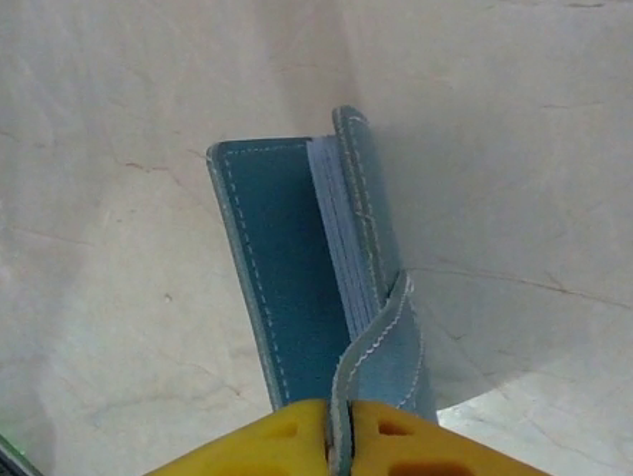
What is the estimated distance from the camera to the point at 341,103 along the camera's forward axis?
193mm

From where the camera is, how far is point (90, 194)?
0.281 meters

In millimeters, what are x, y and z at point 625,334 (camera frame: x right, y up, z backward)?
(88, -28, -159)

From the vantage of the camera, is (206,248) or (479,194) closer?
(479,194)

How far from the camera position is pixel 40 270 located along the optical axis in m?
0.320

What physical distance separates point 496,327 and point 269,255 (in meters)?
0.086

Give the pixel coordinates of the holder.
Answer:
[288, 264]

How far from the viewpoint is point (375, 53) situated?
0.182 meters

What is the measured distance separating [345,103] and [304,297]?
0.263 ft

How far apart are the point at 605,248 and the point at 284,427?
0.117 meters

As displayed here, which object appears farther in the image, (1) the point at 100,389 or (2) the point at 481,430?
(1) the point at 100,389

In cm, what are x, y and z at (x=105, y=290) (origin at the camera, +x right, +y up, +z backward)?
(-10.8, -2.7, -29.0)

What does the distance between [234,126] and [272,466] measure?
168 millimetres

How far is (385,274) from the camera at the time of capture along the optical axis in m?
0.161

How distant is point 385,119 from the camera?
185mm

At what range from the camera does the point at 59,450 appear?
34.9 centimetres

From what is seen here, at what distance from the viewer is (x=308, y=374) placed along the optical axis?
0.140 m

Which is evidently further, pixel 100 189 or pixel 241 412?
pixel 100 189
